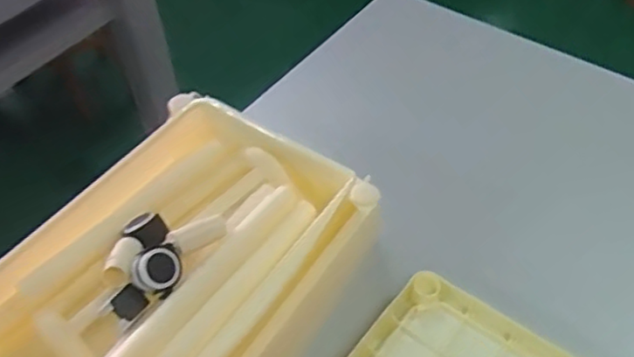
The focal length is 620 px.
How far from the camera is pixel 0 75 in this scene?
153.0 cm

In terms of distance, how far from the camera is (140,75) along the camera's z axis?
6.429 feet

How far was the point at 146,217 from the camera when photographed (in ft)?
2.265

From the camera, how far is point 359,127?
1.061 metres

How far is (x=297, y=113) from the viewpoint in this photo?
1061mm

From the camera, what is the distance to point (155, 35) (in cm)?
187.7

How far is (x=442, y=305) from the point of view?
2.375 feet

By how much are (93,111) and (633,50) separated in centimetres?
203.8

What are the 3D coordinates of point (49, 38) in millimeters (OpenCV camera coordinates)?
(-705, -369, 1620)

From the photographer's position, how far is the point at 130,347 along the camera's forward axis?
22.78 inches

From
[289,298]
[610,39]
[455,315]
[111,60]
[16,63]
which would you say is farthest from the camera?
[610,39]

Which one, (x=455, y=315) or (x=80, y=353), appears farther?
(x=455, y=315)

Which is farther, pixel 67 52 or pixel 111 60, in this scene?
pixel 111 60

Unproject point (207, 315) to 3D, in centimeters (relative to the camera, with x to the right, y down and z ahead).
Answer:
(-10.8, 13.5, 60.8)

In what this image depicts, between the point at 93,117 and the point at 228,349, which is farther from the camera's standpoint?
the point at 93,117

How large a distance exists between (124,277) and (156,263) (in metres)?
0.041

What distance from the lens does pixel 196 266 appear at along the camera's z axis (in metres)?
0.646

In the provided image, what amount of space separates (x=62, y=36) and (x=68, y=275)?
1.142 metres

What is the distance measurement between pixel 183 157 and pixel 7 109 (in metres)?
1.381

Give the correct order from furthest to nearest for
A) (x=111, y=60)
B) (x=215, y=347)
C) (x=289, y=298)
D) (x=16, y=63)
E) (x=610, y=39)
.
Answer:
(x=610, y=39) > (x=111, y=60) > (x=16, y=63) > (x=289, y=298) > (x=215, y=347)

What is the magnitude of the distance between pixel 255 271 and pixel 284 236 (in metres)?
0.053

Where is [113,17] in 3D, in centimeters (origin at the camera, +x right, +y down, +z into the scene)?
(-55.6, -43.7, 167.7)

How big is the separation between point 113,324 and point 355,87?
597 millimetres
